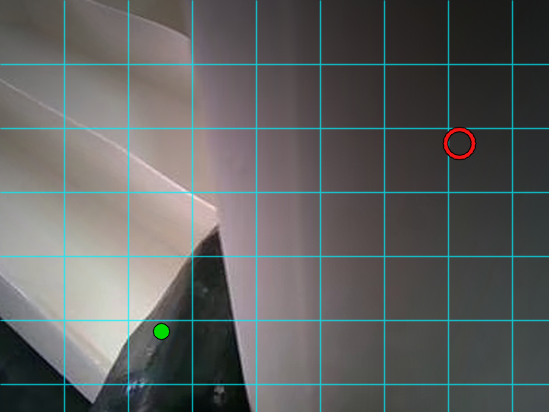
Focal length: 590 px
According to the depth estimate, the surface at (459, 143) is 5 centimetres from the camera.
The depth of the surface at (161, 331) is 7 centimetres.
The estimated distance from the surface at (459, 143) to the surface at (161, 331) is 4 centimetres.
